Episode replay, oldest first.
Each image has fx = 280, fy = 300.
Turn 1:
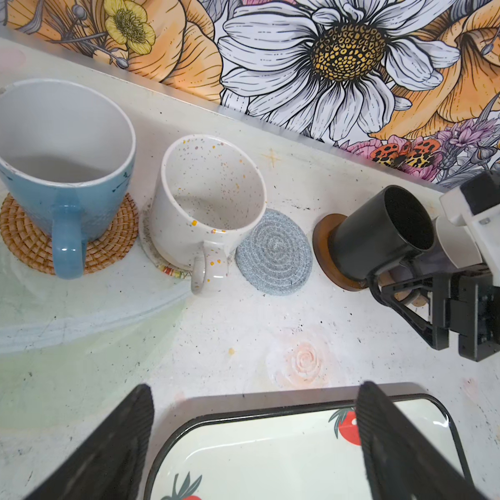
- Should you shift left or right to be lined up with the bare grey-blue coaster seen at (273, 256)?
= right
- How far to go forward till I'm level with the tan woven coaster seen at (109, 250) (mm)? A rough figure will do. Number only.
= 171
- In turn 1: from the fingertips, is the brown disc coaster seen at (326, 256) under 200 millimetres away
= no
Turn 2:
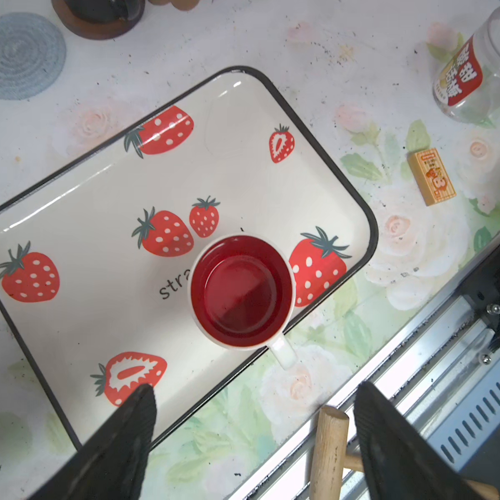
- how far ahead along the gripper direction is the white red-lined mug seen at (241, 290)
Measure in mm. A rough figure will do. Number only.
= 175
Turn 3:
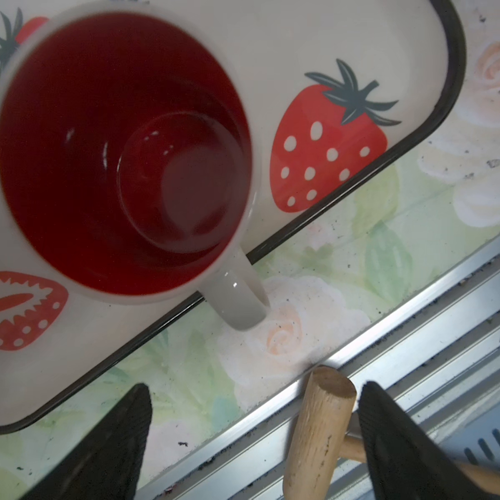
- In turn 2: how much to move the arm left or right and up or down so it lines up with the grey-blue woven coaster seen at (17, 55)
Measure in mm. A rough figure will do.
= 277 left and 122 up
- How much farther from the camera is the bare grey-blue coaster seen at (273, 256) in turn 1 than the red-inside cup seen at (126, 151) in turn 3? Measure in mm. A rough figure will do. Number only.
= 189
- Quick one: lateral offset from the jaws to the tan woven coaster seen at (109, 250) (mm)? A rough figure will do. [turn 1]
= 135 left
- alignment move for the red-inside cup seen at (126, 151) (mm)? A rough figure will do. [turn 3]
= 69 left and 60 up
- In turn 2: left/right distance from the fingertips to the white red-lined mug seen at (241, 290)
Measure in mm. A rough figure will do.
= 13 left
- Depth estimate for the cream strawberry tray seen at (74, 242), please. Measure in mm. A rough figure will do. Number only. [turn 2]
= 294
